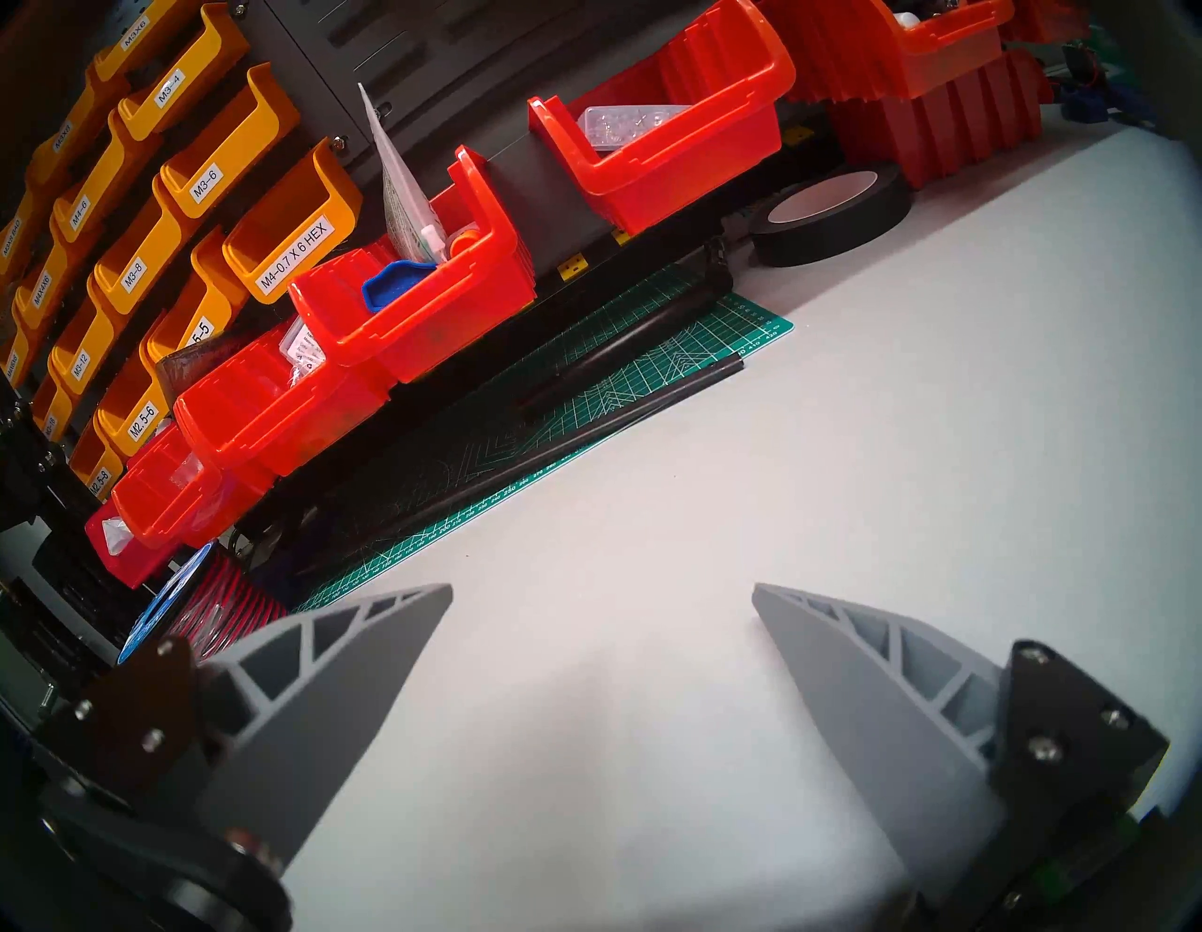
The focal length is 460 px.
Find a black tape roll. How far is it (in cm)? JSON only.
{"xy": [832, 216], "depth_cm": 25.7}
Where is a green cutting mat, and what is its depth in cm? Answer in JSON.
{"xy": [585, 390], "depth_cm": 31.6}
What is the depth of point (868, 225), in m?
0.26
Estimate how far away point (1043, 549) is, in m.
0.10
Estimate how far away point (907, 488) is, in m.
0.13
